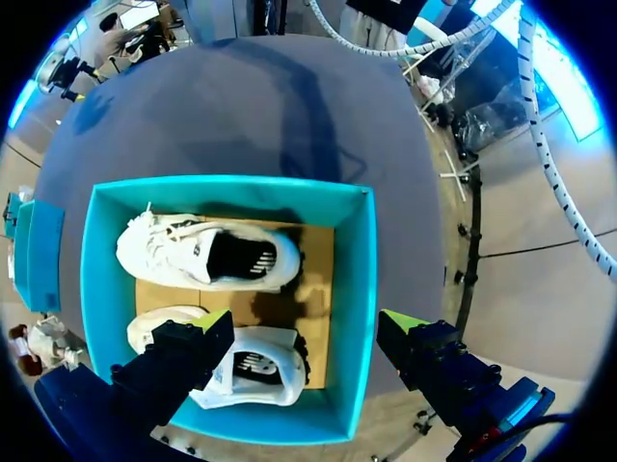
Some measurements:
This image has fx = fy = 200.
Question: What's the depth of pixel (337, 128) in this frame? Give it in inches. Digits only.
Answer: 14.5

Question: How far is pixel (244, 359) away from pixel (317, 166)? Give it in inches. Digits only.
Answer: 13.2

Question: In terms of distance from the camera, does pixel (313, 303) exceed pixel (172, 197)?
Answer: yes

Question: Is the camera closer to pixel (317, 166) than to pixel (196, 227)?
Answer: no

